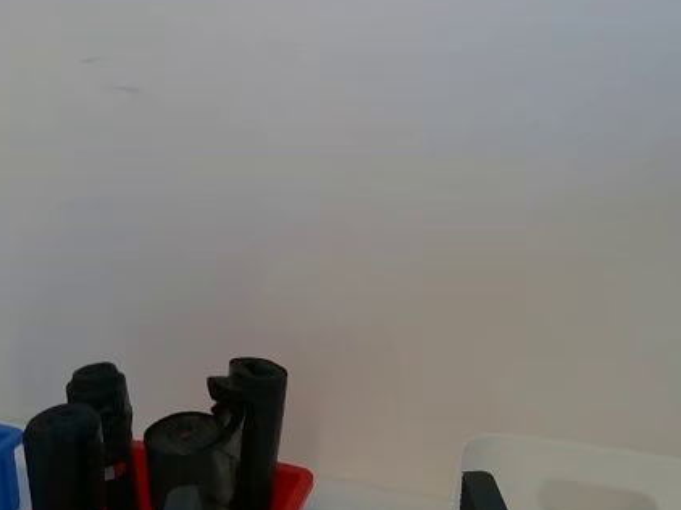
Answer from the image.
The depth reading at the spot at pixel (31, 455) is 34.5 cm.
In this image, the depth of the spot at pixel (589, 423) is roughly 51.1 cm.
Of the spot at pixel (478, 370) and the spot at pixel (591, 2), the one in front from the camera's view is the spot at pixel (591, 2).
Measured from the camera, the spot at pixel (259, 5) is 50.3 cm away.
